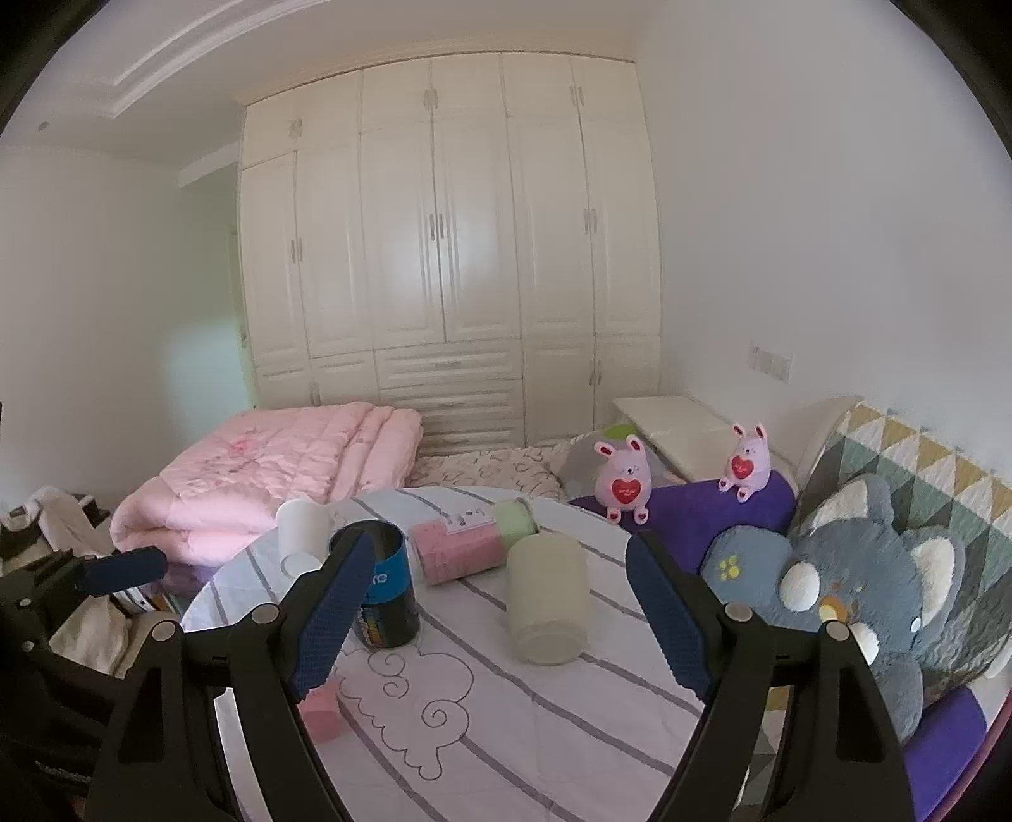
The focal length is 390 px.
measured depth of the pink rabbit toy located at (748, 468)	713 mm
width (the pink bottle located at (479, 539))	65 mm
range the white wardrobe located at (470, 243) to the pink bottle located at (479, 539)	1789 mm
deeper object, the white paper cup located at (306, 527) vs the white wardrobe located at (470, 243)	the white wardrobe
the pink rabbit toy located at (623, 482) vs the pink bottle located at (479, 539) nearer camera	the pink bottle
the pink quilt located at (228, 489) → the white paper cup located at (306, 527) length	717 mm
